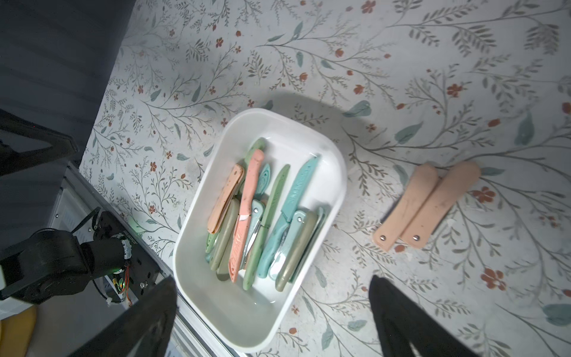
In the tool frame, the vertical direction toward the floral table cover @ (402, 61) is up.
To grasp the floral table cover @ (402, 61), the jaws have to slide right.
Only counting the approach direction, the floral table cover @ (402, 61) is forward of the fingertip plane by 212 mm.
